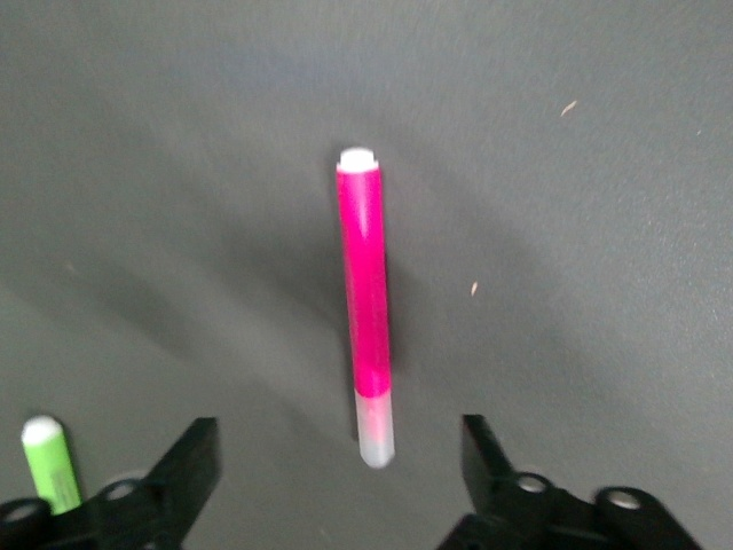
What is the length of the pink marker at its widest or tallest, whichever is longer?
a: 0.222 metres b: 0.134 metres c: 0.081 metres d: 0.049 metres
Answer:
b
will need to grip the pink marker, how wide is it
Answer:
0.014 metres
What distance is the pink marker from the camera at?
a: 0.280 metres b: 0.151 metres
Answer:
b
